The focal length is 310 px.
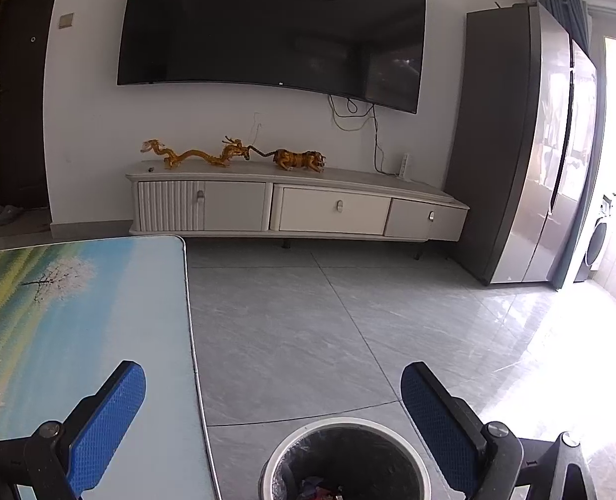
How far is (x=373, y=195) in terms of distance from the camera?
1467 millimetres

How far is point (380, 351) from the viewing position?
98.6cm

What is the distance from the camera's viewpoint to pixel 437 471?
22.83 inches

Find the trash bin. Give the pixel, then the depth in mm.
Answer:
[279, 466], 351 mm

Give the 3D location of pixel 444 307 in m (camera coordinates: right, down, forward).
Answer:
(0.644, 0.252, 1.317)

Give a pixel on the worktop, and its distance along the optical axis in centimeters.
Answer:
(30, 329), 22.7 centimeters

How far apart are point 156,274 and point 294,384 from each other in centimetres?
57.7

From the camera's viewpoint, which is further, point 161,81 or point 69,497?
point 161,81

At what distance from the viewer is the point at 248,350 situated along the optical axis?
894 millimetres

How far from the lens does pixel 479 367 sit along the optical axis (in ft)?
3.180

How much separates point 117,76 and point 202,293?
110.4cm

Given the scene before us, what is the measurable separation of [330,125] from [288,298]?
964 millimetres

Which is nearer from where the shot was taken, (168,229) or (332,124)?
(168,229)

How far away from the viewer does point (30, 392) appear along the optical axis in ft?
0.538

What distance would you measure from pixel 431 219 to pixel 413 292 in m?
0.484

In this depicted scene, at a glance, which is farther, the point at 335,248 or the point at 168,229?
the point at 335,248

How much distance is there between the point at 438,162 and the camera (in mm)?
1846

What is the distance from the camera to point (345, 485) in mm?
454

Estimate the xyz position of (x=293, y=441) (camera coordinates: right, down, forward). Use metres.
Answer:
(-0.016, 0.277, 0.383)
